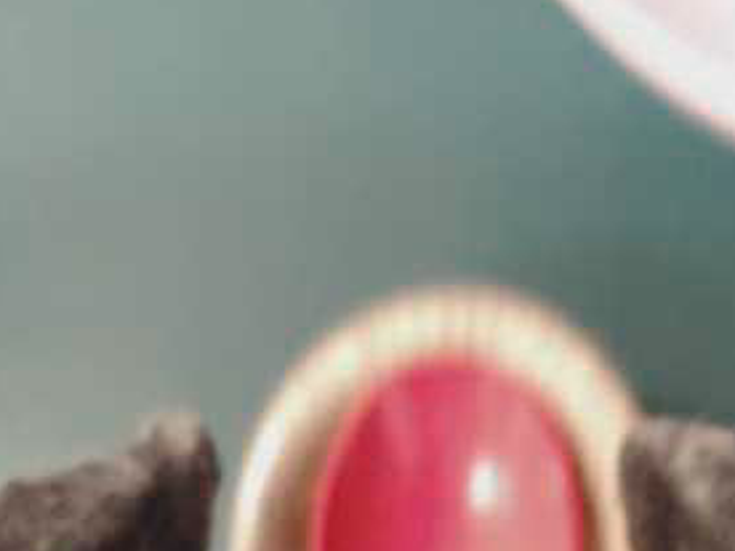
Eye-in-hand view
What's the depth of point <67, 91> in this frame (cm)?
31.4cm
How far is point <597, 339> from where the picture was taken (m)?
0.279m
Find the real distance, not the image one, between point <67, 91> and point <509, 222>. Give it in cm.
8.4cm
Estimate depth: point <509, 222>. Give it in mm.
289mm
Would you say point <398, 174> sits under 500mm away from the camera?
yes
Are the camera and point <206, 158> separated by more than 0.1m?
yes
